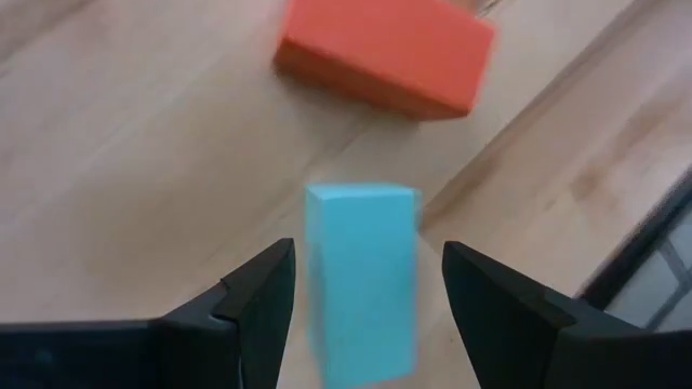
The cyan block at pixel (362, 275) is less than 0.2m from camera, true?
yes
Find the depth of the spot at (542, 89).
The depth is 15.1cm.
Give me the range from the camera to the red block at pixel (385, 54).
About 9.8cm.
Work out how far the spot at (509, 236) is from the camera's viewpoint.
Estimated at 15.7cm.
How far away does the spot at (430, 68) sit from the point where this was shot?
It's 10.3cm away.
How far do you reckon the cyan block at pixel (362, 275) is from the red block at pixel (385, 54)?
Around 6.4cm.
